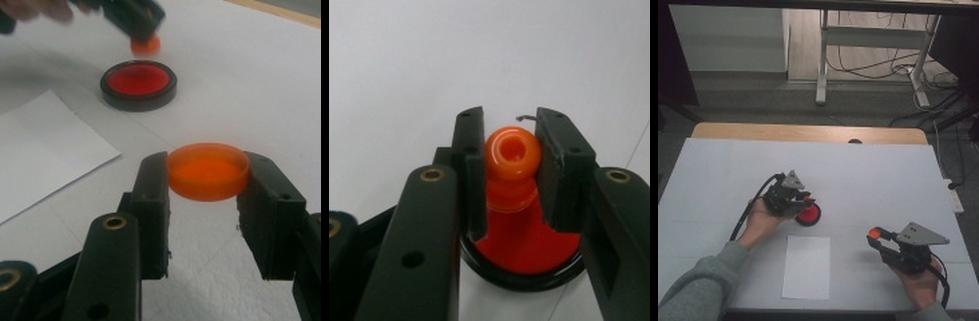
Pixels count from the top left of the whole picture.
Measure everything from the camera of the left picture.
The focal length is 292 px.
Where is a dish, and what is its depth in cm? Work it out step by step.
Pixel: (138, 84)
Endpoints: (100, 85), (175, 85)
Size in the image = 175 - 100 = 75 px
Physical size ≈ 6.6 cm
Distance = focal length · physical size / size in the image = 292 · 6.6 / 75 = 25.7 cm
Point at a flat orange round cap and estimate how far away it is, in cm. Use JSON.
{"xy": [207, 171], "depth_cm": 10.4}
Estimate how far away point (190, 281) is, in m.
0.14
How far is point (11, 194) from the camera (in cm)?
18.2
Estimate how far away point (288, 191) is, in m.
0.08
